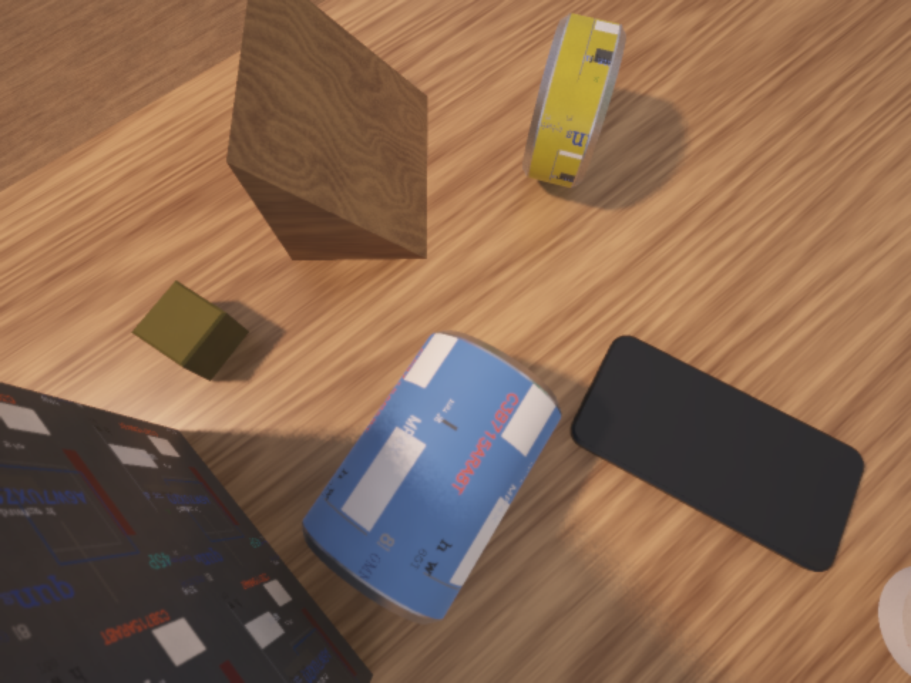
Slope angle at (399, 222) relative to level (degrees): 50°
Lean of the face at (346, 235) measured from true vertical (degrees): 0°
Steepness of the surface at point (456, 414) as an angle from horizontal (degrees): 4°
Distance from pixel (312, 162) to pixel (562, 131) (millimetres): 126 millimeters
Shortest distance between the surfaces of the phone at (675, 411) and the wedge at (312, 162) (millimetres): 117 millimeters
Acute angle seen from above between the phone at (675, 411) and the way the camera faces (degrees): 61°
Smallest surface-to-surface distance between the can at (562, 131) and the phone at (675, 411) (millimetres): 89 millimeters
